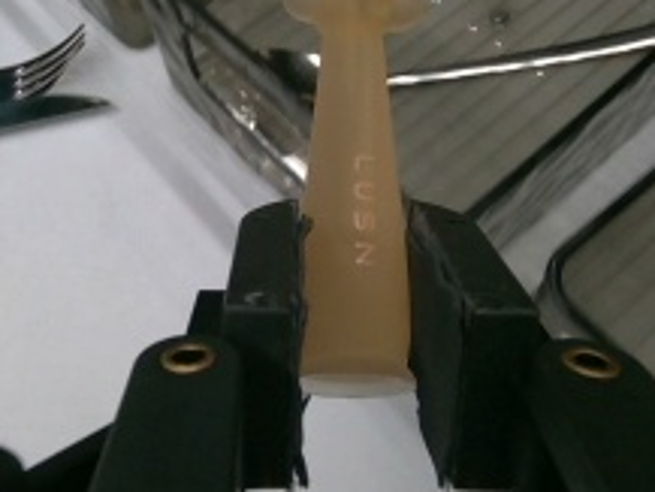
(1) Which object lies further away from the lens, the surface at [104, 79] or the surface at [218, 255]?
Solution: the surface at [104, 79]
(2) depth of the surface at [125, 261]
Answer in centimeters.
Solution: 24.2 cm
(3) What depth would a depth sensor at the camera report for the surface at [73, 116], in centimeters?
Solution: 27.1 cm
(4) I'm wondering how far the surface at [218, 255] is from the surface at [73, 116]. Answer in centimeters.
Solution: 9.4 cm
